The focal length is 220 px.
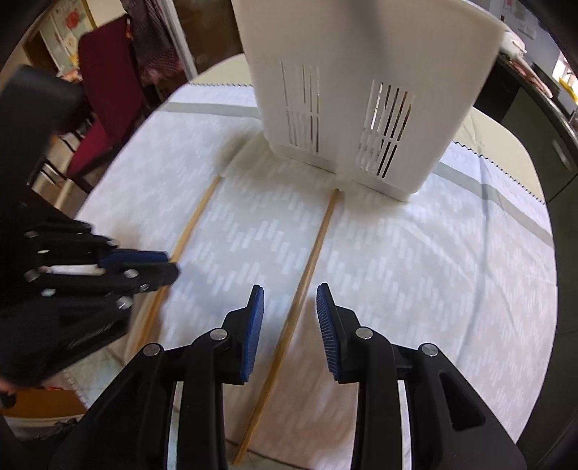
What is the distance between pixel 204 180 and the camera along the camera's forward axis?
0.190m

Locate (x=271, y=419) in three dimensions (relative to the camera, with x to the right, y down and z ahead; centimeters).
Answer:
(-1.0, 12.1, 11.2)

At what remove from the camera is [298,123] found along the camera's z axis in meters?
0.144

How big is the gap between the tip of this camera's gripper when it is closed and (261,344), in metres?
0.038

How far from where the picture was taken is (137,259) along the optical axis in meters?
0.123

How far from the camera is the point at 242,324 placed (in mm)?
85

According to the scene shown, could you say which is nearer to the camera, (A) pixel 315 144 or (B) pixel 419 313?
(B) pixel 419 313

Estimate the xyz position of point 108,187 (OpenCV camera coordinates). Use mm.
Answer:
(-224, -64, 208)

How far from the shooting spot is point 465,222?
152 millimetres

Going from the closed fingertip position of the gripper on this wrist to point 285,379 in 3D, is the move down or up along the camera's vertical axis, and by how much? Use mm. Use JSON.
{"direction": "down", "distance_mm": 54}

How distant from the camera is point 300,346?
13.2 centimetres

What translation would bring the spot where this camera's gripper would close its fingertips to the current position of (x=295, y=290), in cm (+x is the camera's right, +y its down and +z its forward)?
(0.5, -0.2, 1.7)

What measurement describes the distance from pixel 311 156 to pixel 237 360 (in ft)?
0.508

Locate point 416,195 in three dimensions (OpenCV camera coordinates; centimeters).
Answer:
(11.1, -3.7, 16.6)

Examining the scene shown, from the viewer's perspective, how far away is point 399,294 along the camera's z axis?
0.138 meters

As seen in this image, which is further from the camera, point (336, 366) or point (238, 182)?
point (238, 182)

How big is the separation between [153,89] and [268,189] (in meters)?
2.089

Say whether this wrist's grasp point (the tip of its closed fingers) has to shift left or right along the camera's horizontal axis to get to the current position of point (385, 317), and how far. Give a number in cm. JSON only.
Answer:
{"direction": "right", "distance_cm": 6.6}

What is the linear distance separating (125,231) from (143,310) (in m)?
0.083

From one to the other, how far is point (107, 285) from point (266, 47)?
0.153 m

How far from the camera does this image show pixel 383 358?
0.060m

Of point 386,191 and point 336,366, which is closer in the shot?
point 336,366

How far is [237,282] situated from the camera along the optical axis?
0.498 ft

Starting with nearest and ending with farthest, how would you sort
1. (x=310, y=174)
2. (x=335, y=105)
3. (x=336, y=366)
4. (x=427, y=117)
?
(x=336, y=366) → (x=427, y=117) → (x=335, y=105) → (x=310, y=174)

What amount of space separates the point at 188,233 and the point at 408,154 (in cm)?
17.3

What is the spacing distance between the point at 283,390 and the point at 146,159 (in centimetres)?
27.0

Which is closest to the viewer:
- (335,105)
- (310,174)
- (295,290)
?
(335,105)
